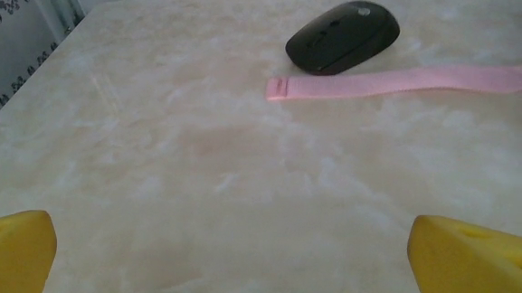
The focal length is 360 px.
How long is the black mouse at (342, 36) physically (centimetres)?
8.9
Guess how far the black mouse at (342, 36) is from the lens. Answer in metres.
0.277
